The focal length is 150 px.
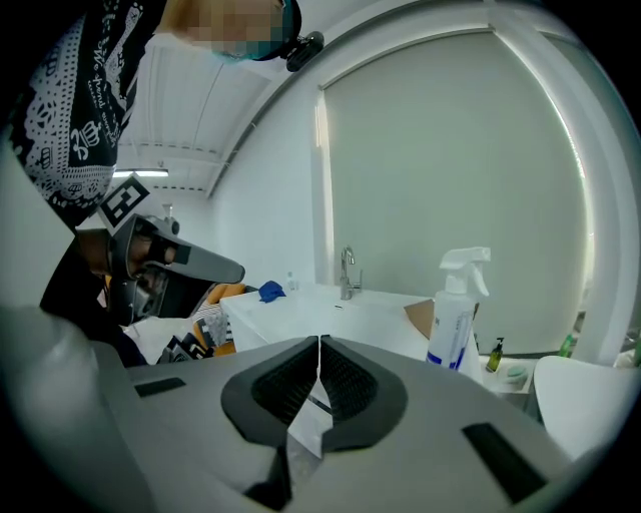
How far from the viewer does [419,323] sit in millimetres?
418

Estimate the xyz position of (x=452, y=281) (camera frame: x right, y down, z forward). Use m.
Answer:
(0.188, 0.028, 0.171)

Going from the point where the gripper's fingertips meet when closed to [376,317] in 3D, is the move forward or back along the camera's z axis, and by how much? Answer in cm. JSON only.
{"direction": "forward", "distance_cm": 43.8}

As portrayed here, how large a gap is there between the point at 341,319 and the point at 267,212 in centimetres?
116.1

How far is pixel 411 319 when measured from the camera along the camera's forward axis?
45.0 centimetres

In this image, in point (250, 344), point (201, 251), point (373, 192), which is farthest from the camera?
point (373, 192)

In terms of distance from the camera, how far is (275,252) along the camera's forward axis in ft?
4.11

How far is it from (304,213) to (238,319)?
0.75 metres

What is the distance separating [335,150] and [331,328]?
1173 mm

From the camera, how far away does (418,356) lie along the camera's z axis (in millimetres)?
286

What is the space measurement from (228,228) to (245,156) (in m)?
1.15

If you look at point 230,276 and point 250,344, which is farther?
point 250,344

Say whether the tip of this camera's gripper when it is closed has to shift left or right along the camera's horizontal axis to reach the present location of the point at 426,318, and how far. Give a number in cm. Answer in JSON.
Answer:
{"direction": "right", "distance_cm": 36.4}

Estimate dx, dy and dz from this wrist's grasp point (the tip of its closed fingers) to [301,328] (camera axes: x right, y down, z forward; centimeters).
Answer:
(-5.6, 18.2, 39.4)

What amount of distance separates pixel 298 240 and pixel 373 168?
0.68 metres

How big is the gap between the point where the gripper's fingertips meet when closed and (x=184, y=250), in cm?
15.1

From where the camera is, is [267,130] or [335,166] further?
[267,130]

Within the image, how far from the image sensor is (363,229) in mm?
899

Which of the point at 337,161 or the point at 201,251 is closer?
the point at 201,251

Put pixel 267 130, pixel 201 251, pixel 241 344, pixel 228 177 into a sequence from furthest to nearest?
pixel 228 177 > pixel 267 130 > pixel 241 344 > pixel 201 251

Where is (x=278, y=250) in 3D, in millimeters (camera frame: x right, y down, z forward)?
(-341, -88, 1219)

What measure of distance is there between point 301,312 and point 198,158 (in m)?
3.23

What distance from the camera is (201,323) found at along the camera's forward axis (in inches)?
36.41

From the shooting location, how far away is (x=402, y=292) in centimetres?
76.8

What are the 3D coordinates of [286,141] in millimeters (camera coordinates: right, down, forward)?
(-287, -1048, 1089)

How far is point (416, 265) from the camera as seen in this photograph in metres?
0.71

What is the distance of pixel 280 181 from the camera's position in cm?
115.9
